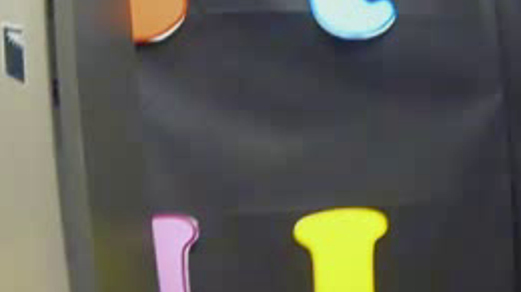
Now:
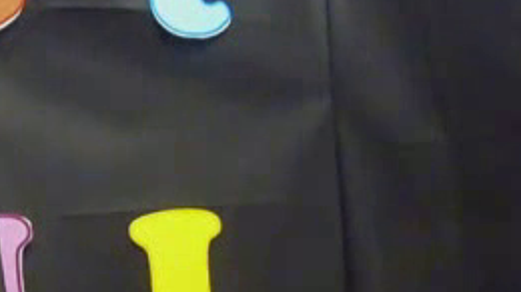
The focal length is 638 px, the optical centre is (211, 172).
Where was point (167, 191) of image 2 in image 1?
[332, 190]
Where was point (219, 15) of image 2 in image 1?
[382, 12]
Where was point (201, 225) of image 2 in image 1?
[366, 224]
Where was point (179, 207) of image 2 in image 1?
[344, 206]
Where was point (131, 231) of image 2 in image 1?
[295, 230]
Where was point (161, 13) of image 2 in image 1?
[321, 14]
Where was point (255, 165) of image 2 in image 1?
[423, 164]
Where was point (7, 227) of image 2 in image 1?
[168, 227]
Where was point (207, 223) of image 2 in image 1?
[373, 222]
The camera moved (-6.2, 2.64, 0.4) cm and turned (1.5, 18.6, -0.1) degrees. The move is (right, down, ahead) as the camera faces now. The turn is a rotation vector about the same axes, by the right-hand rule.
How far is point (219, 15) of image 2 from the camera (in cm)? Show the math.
Same point in image 1: (382, 12)
Lens distortion: too large to triangulate
Depth by eye ≈ 107.7 cm
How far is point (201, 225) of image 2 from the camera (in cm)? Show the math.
Same point in image 1: (366, 224)
Lens distortion: too large to triangulate
Depth by eye ≈ 101.2 cm
